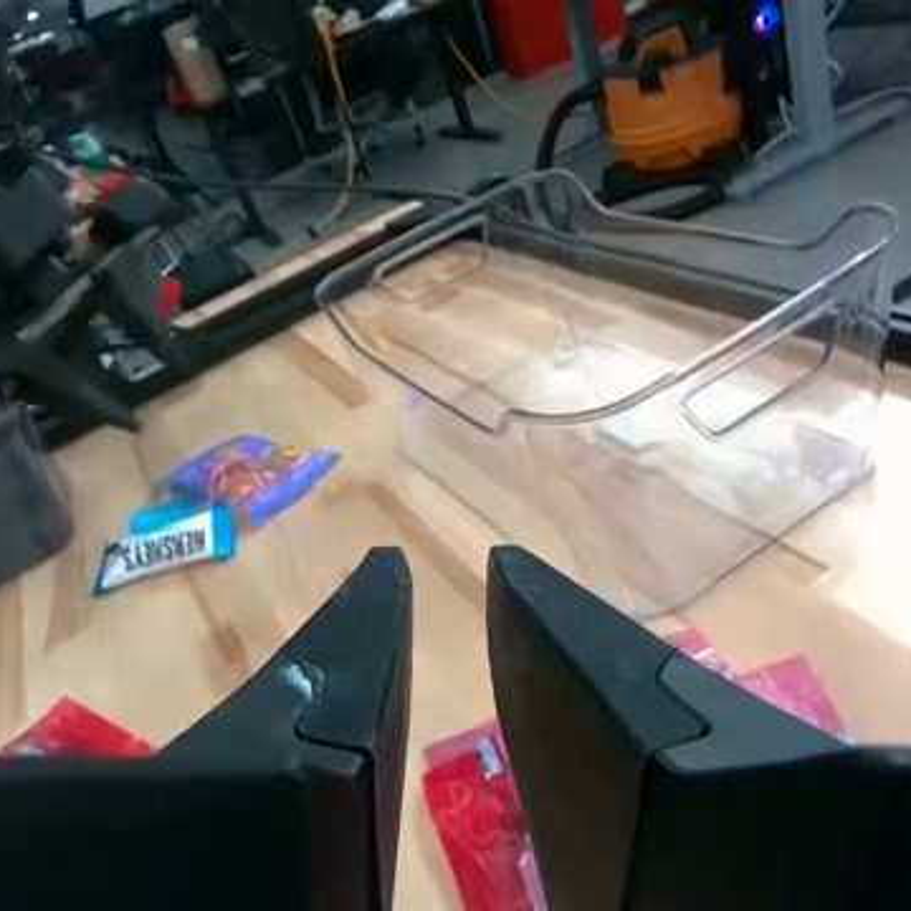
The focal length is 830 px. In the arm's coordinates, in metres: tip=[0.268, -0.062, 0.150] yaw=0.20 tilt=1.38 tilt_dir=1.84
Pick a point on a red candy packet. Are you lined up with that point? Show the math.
Red candy packet: pixel (74, 732)
Going straight down, the gripper lands: below the image
Offset right in the image ~ -0.199 m
Offset up in the image ~ 0.139 m
Image right, in the arm's axes = (cos(yaw), sin(yaw)) = (cos(0.20), sin(0.20)) = (0.980, 0.199)
Image up, in the arm's axes = (-sin(yaw), cos(yaw)) = (-0.199, 0.980)
Move = offset right * image right + offset up * image up = -0.199 * (0.980, 0.199) + 0.139 * (-0.199, 0.980) = (-0.223, 0.097) m
Goal = tip + move = (0.268, -0.062) + (-0.223, 0.097) = (0.045, 0.035) m
Distance to move = sqrt((-0.223)**2 + 0.097**2) = 0.243 m
Lined up (within 0.02 m)? 0.243 >= 0.02, so no
